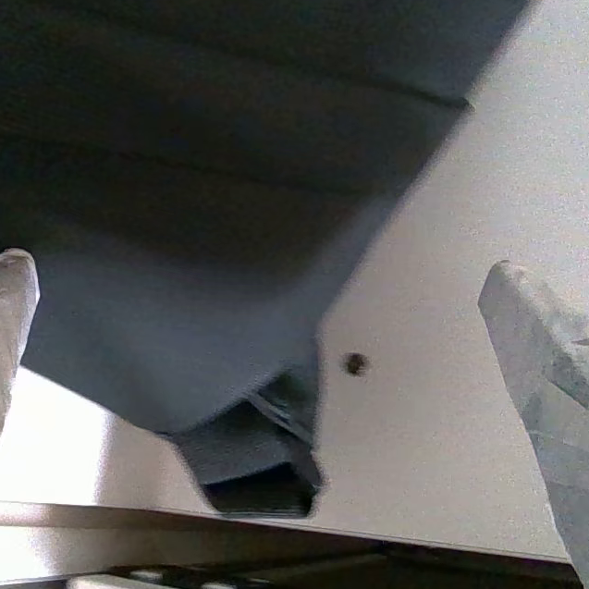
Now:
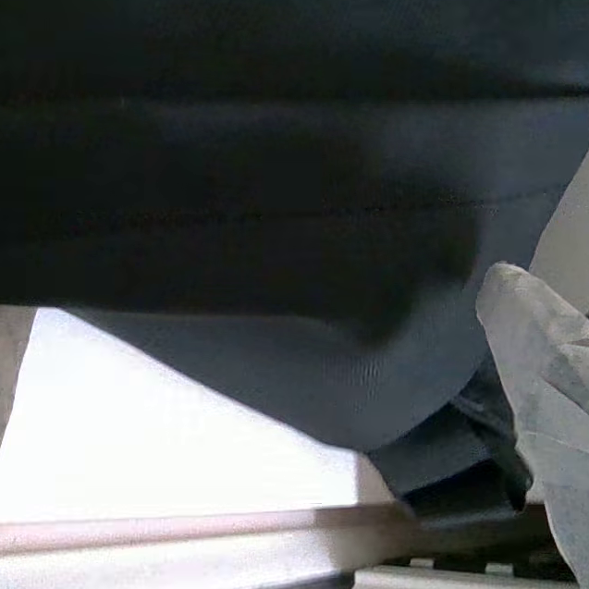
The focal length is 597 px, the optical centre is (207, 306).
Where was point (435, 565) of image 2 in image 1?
[159, 579]
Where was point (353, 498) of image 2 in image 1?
[92, 496]
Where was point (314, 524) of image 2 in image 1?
[41, 521]
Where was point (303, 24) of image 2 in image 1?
out of view
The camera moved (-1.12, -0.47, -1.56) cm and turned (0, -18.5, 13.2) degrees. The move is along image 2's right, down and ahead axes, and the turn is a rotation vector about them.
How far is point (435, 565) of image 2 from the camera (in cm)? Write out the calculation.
Match in image 1: (159, 579)
Lens distortion: small
With the camera's turn undone = (159, 579) rotated by (0, 18.5, -13.2) degrees = (421, 572)
Shift in x = 421 - 435 = -14 px
Pixels from centre = 421 - 207 = 214 px
Depth = (focal length * move right - pixels from centre * move ahead) / shift = (597 * (-1.12) - 214 * (-1.56)) / (-14) = (-668.64 - (-333.84)) / (-14) = -334.8 / (-14) = 23.9 cm
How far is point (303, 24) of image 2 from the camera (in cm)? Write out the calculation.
Match in image 1: out of view, so can't triangulate
Depth by eye ≈ 10.5 cm
